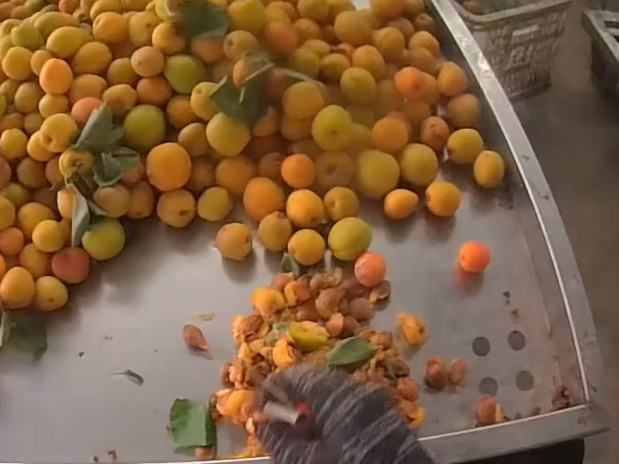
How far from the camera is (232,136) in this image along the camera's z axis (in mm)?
537

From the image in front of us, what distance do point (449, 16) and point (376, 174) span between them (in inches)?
10.52

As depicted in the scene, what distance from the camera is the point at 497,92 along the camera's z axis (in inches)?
22.28

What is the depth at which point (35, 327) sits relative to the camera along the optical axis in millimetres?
502

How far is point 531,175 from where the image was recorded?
1.695ft

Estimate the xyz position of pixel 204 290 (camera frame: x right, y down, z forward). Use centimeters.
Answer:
(-11.0, 6.1, 54.3)

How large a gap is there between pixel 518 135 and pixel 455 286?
0.18m

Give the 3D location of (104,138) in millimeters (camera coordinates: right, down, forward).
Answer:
(-206, -99, 507)

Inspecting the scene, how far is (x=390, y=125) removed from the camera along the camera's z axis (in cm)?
56.1

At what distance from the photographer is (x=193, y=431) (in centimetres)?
44.0

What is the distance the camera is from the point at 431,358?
0.47 meters

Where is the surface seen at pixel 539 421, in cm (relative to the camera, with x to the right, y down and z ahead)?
(20.7, 14.8, 40.2)

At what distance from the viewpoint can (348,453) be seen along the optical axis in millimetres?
291

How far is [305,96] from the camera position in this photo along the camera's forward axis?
53.7 cm
